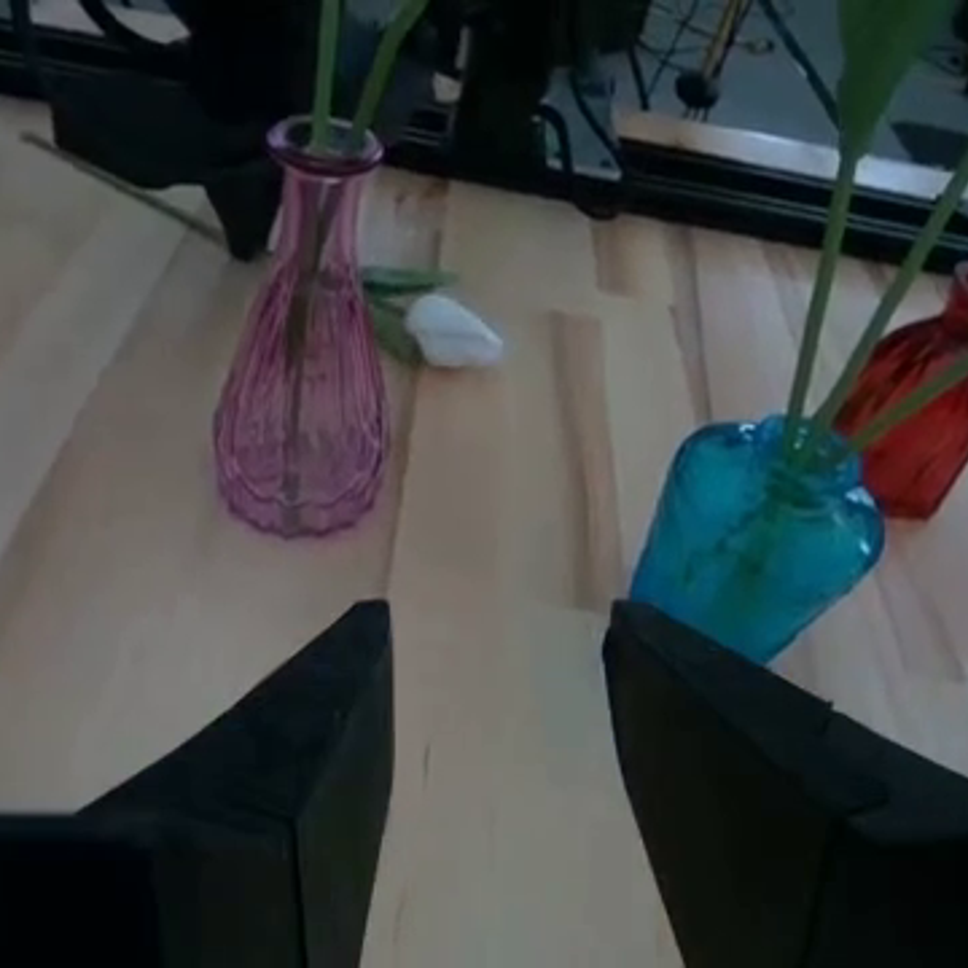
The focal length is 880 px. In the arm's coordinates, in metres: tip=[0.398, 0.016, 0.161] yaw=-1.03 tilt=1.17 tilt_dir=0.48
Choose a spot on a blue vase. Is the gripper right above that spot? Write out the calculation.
Blue vase: at (767, 528)
Going straight down, the gripper lands: below the image
Offset right in the image ~ 0.104 m
Offset up in the image ~ 0.116 m
Image right, in the arm's axes = (cos(yaw), sin(yaw)) = (cos(-1.03), sin(-1.03)) = (0.515, -0.857)
Image up, in the arm's axes = (-sin(yaw), cos(yaw)) = (0.857, 0.515)
Move = offset right * image right + offset up * image up = 0.104 * (0.515, -0.857) + 0.116 * (0.857, 0.515) = (0.153, -0.029) m
New position = tip + move = (0.398, 0.016) + (0.153, -0.029) = (0.551, -0.013) m
Length of the move = sqrt(0.153**2 + (-0.029)**2) = 0.156 m
Lined up (within 0.02 m)? 0.156 >= 0.02, so no
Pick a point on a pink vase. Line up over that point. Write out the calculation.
Pink vase: at (299, 418)
Going straight down, the gripper lands: below the image
Offset right in the image ~ -0.041 m
Offset up in the image ~ 0.173 m
Image right, in the arm's axes = (cos(yaw), sin(yaw)) = (cos(-1.03), sin(-1.03)) = (0.515, -0.857)
Image up, in the arm's axes = (-sin(yaw), cos(yaw)) = (0.857, 0.515)
Move = offset right * image right + offset up * image up = -0.041 * (0.515, -0.857) + 0.173 * (0.857, 0.515) = (0.127, 0.124) m
New position = tip + move = (0.398, 0.016) + (0.127, 0.124) = (0.525, 0.140) m
Length of the move = sqrt(0.127**2 + 0.124**2) = 0.177 m
Lined up before the move (within 0.02 m)? 0.177 >= 0.02, so no
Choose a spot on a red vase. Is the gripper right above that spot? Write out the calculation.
Red vase: at (915, 461)
Going straight down, the gripper lands: below the image
Offset right in the image ~ 0.220 m
Offset up in the image ~ 0.212 m
Image right, in the arm's axes = (cos(yaw), sin(yaw)) = (cos(-1.03), sin(-1.03)) = (0.515, -0.857)
Image up, in the arm's axes = (-sin(yaw), cos(yaw)) = (0.857, 0.515)
Move = offset right * image right + offset up * image up = 0.220 * (0.515, -0.857) + 0.212 * (0.857, 0.515) = (0.295, -0.079) m
New position = tip + move = (0.398, 0.016) + (0.295, -0.079) = (0.693, -0.063) m
Length of the move = sqrt(0.295**2 + (-0.079)**2) = 0.305 m
Lined up (within 0.02 m)? 0.305 >= 0.02, so no
